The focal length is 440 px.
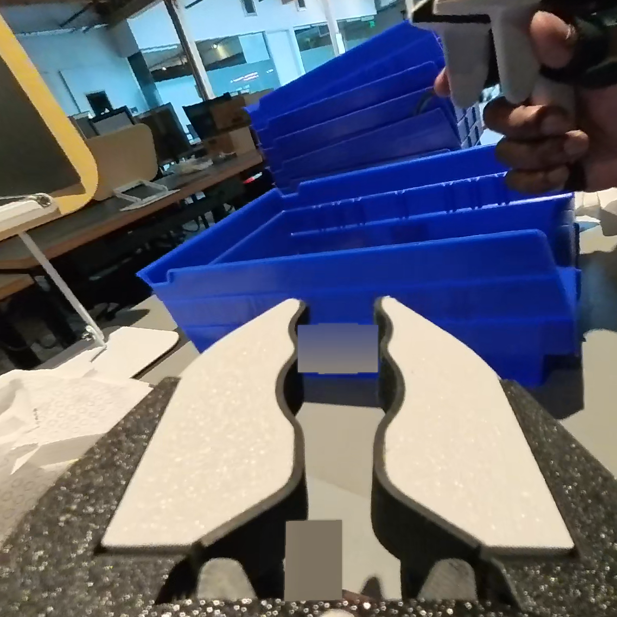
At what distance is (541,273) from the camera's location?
0.203 meters

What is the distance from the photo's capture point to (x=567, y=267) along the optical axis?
25.6 centimetres

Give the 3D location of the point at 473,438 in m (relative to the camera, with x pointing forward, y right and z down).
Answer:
(0.076, 0.031, 0.024)

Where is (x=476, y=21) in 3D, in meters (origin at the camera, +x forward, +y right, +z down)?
(0.259, 0.100, -0.166)

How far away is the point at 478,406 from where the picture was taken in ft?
0.272

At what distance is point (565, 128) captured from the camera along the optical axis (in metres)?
0.274

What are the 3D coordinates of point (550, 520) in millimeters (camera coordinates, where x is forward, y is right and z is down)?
(61, 37, 32)

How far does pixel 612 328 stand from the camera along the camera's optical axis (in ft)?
0.891

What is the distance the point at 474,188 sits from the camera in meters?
0.382

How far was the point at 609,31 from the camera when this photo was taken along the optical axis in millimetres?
231

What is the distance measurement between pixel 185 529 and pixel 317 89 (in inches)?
25.11

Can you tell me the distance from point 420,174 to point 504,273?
0.217 metres

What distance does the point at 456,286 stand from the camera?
0.747ft

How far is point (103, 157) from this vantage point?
5.987ft
